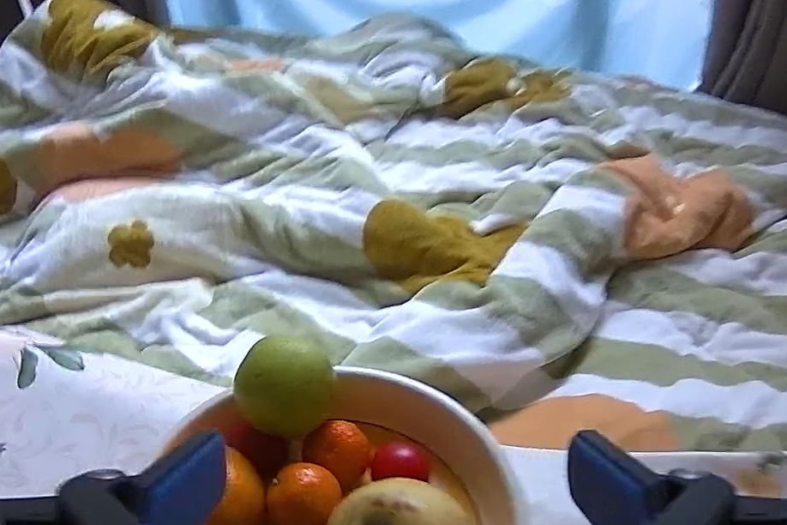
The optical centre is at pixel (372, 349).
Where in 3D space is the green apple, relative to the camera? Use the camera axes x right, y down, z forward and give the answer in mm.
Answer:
(-52, 47, 303)
